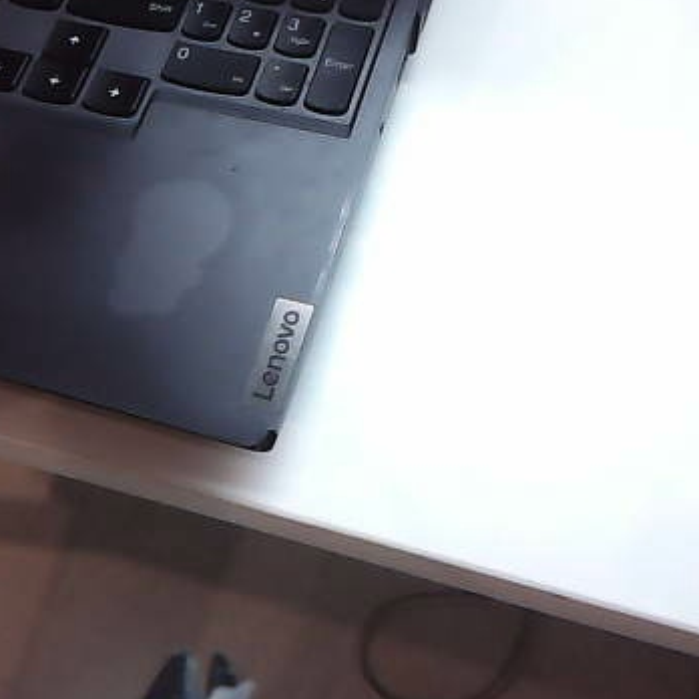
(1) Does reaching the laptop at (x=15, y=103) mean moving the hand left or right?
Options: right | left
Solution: left
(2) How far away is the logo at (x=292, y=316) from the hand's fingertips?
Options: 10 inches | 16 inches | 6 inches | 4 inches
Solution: 6 inches
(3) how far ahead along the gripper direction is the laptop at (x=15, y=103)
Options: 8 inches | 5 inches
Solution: 8 inches
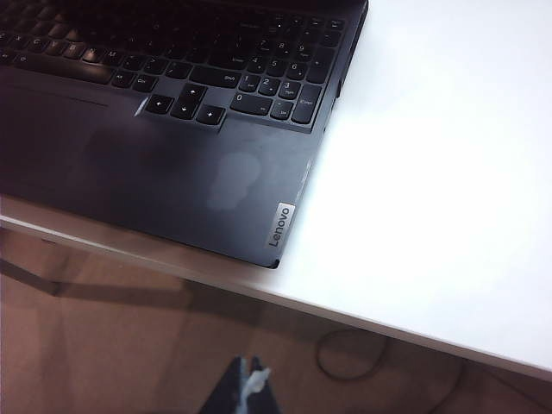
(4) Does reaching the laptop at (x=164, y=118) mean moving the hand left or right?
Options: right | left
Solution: left
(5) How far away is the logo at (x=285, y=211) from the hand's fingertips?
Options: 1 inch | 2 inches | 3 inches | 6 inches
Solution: 6 inches
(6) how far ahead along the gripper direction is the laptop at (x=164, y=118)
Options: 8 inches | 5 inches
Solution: 8 inches
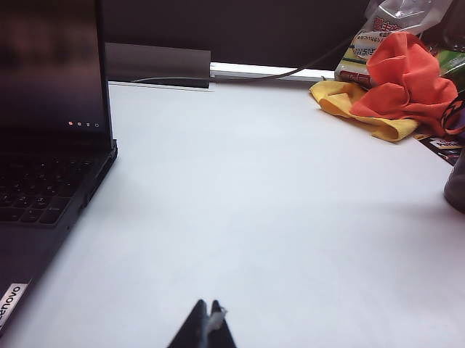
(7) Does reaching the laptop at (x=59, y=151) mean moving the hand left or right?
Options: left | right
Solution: left
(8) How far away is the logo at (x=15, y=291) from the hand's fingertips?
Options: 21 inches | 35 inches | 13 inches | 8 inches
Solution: 8 inches
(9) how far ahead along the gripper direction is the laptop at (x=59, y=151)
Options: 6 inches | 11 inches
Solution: 11 inches
